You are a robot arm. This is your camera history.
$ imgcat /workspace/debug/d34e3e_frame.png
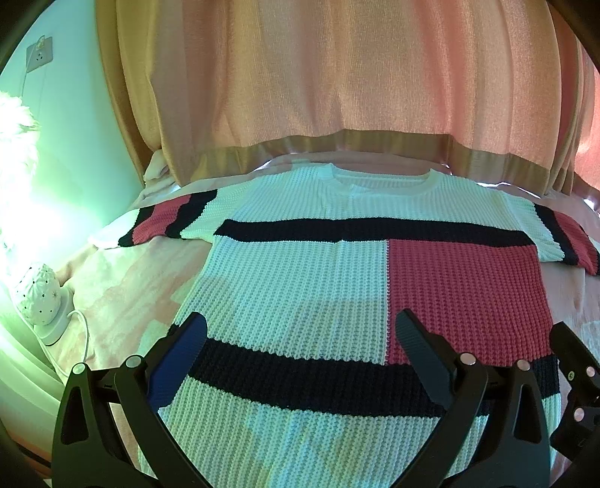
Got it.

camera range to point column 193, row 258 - 29.9 cm
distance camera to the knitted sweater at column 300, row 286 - 23.5 cm
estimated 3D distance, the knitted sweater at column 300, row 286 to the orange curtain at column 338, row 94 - 34.6 cm
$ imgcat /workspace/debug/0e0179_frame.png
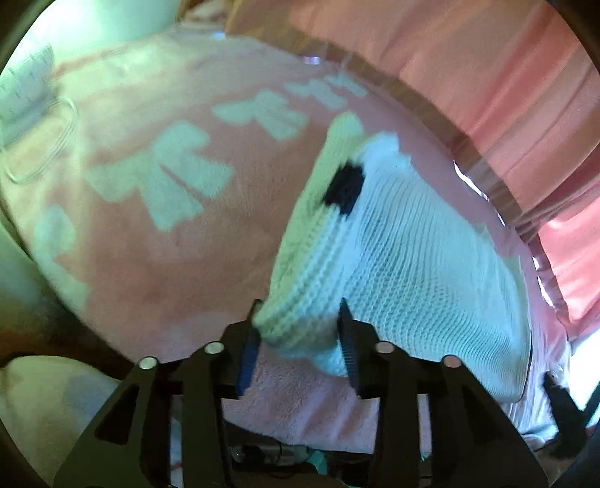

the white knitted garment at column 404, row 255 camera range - 18.7 cm
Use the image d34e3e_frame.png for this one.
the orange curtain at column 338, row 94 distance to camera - 35.5 cm
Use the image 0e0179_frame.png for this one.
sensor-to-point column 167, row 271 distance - 12.5 cm
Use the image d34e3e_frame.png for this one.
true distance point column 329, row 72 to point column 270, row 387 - 45.7 cm
